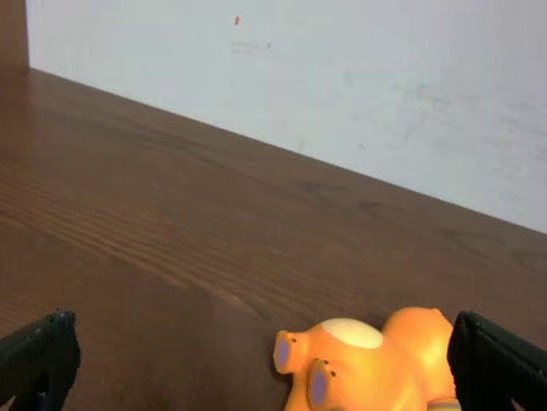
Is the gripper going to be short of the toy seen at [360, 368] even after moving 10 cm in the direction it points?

no

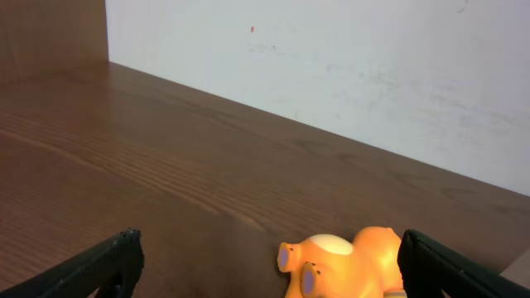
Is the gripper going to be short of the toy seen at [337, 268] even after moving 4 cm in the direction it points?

yes

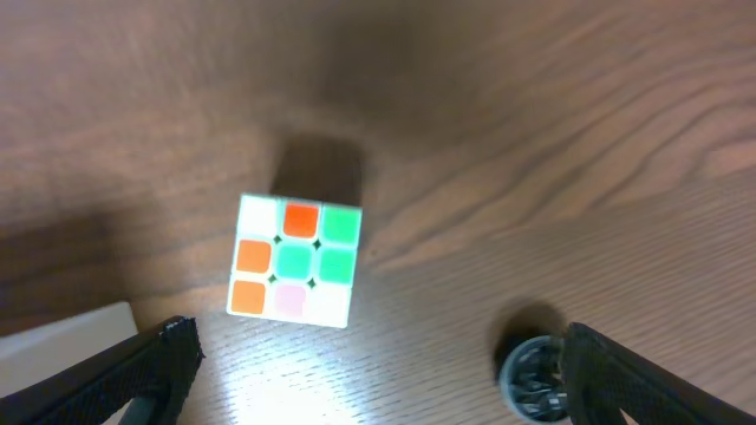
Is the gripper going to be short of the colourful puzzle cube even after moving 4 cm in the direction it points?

yes

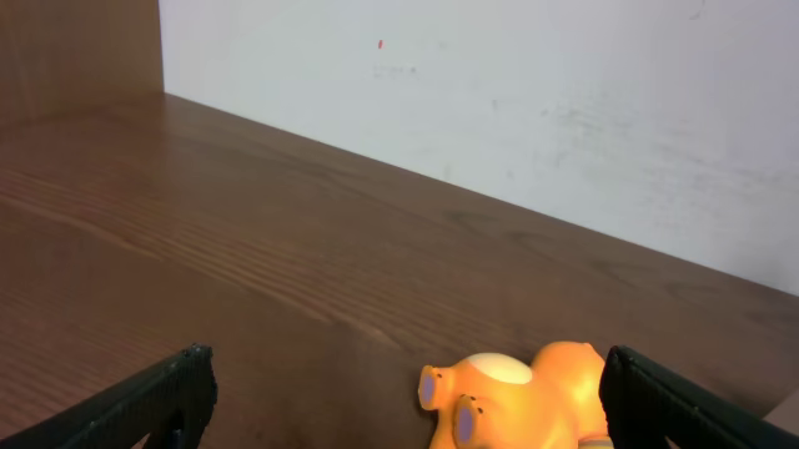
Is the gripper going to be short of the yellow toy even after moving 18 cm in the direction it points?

no

